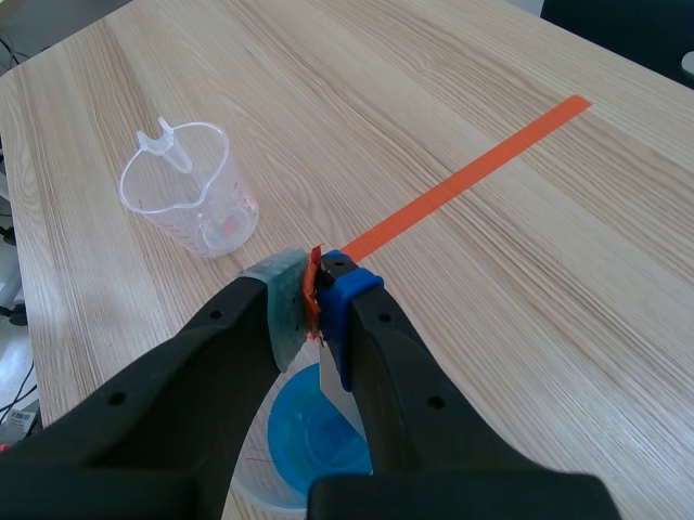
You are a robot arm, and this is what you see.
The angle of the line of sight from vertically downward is 33 deg.
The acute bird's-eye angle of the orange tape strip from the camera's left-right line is 31 deg.
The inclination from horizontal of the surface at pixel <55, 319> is 0 deg.
